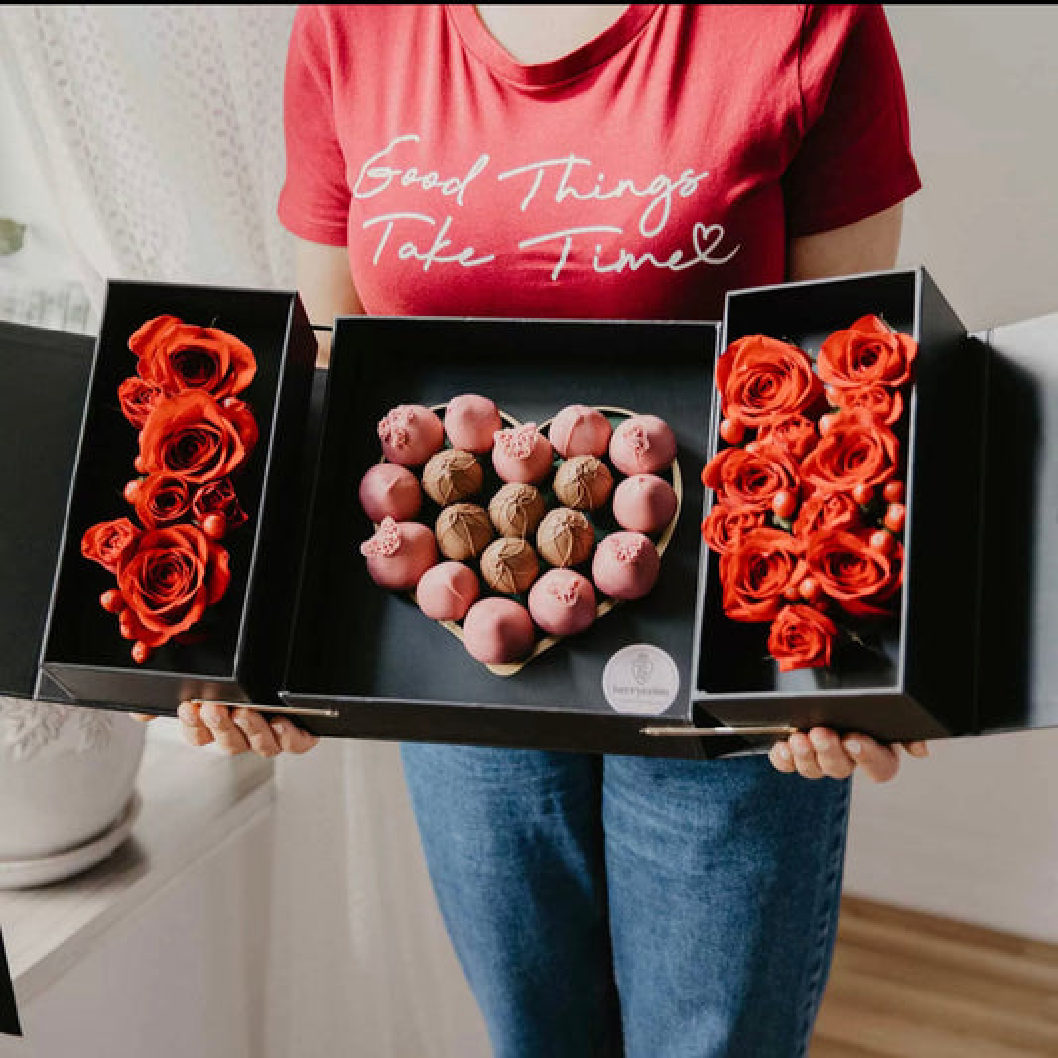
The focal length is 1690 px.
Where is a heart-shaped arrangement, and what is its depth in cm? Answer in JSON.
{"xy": [519, 521], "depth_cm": 106.4}
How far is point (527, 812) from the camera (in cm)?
118.7
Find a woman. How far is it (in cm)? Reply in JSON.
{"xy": [602, 235], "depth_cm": 105.9}
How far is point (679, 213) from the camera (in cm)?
104.4
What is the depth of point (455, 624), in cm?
106.5
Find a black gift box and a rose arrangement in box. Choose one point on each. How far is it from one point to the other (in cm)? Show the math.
Black gift box: pixel (933, 532), depth ~ 96.8 cm
Rose arrangement in box: pixel (812, 485), depth ~ 97.6 cm
Offset in the image plane ~ 7.3 cm
Depth offset = 97.6 - 96.8 = 0.8 cm
Straight-line distance = sqrt(offset in the image plane**2 + depth offset**2) = sqrt(7.3**2 + 0.8**2) = 7.3 cm
